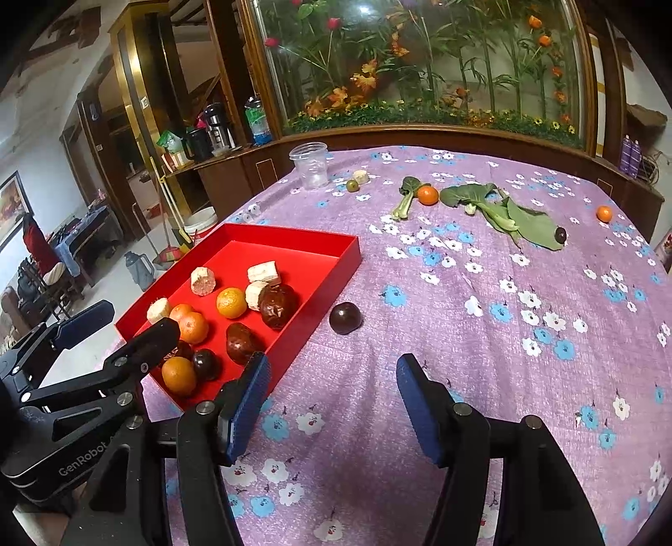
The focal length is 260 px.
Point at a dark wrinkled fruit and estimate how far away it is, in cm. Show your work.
Pixel: (344, 317)
Edges: (330, 326), (359, 310)
Apparent size = sqrt((359 - 330)**2 + (326 - 310)**2) = 33 px
True size ~ 2.8 cm
Distance from the camera = focal length * true size / apparent size = 260 * 2.8 / 33 = 22.1 cm
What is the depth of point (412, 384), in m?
0.092
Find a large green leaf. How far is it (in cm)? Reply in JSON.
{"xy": [537, 228], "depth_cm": 27.9}
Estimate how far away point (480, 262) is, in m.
0.255
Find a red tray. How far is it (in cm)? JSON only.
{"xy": [316, 262], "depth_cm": 30.5}
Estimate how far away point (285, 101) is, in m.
1.206
